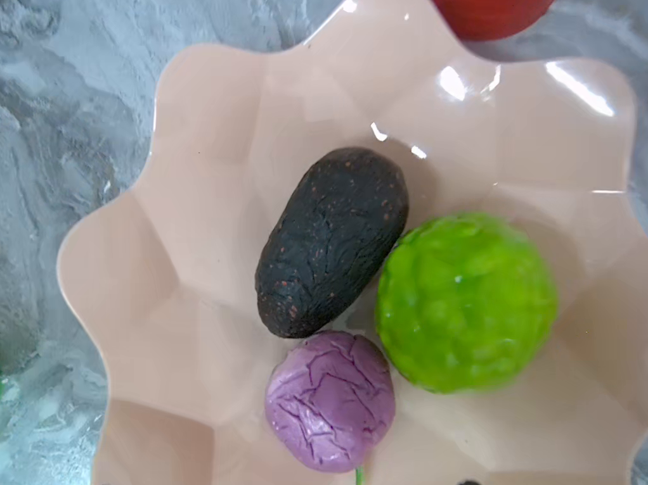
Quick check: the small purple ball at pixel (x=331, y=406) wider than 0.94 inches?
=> yes
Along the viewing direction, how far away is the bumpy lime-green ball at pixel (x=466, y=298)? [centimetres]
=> Maybe 14.7 centimetres.
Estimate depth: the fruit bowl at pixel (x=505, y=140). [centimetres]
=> Somewhere near 19.5 centimetres.
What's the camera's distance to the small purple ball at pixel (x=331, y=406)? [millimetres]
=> Estimated at 166 millimetres.
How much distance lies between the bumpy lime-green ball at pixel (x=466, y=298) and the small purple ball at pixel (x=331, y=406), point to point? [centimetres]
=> Somewhere around 6.4 centimetres.
